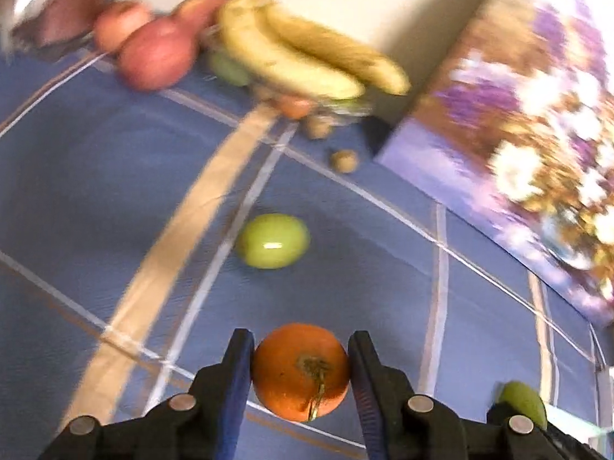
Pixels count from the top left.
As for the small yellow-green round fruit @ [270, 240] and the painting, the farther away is the painting.
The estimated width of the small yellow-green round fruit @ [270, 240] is 2.1 inches.
